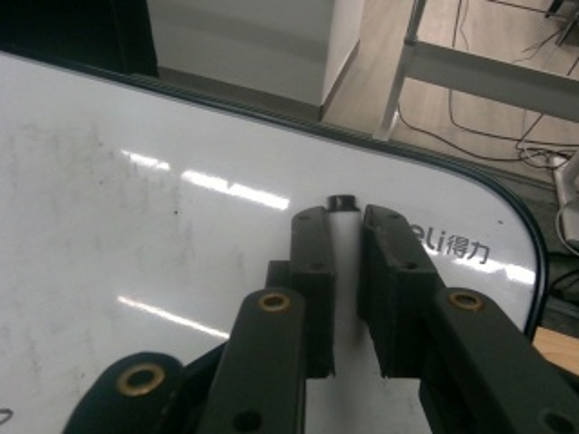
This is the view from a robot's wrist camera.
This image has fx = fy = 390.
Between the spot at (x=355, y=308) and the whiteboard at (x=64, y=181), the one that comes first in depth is the spot at (x=355, y=308).
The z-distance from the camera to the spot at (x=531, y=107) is 1.385 m.
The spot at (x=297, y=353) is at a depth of 0.059 m.
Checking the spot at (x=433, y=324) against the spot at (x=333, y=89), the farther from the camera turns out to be the spot at (x=333, y=89).
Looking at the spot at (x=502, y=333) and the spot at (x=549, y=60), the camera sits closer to the spot at (x=502, y=333).
